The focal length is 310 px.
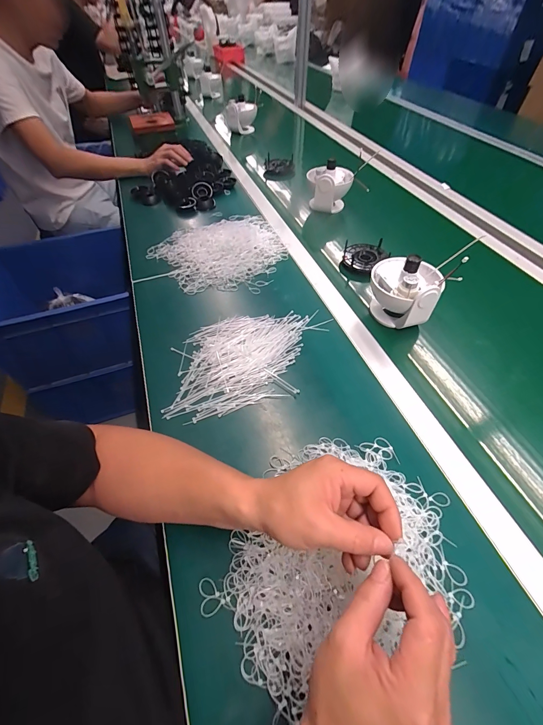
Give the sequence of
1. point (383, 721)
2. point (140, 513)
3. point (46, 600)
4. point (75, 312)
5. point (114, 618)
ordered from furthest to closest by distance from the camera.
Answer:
point (75, 312)
point (140, 513)
point (114, 618)
point (46, 600)
point (383, 721)

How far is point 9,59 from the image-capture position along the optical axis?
2.629ft

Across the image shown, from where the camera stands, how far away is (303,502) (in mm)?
258

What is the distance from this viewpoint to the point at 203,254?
0.67 m

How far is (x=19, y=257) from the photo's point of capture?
104.0 centimetres

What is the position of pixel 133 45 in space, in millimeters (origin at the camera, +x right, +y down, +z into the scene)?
(-410, -941, 925)

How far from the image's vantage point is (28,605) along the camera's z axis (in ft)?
0.70

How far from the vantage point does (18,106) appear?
2.640 feet

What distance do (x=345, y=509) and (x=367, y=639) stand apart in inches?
3.55

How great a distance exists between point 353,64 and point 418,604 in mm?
2036

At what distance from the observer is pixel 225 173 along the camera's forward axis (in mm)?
916

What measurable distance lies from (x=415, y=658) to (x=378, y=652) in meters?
0.03

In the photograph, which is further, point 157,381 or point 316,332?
point 316,332

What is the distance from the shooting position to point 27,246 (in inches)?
40.21

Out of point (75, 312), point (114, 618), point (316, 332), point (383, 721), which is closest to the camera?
point (383, 721)

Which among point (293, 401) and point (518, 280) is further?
point (518, 280)

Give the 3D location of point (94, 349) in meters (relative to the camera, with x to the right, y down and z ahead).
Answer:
(-0.557, -0.042, 0.978)

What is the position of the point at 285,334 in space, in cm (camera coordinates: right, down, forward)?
(2.4, -4.8, 53.7)

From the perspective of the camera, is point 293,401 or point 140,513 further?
point 293,401

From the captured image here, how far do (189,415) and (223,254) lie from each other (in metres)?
0.38

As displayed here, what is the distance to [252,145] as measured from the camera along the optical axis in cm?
136.8

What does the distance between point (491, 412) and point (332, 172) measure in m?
0.64

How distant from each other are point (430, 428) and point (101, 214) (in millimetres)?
1252
